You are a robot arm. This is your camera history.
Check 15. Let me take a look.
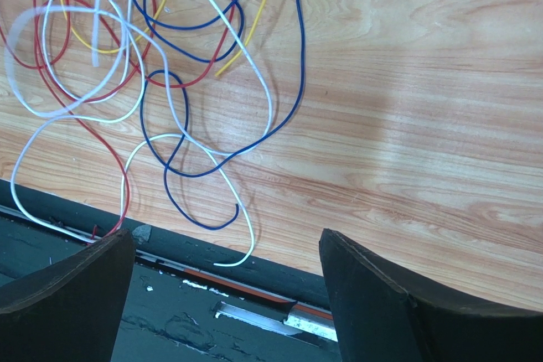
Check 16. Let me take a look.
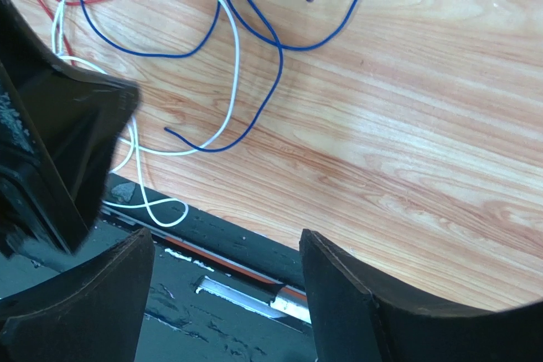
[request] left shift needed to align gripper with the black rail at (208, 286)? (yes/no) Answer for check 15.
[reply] Yes
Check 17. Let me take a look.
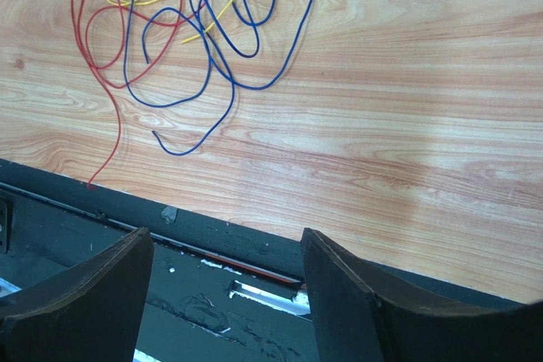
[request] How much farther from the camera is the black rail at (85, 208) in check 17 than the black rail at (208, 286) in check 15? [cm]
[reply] 11.6cm
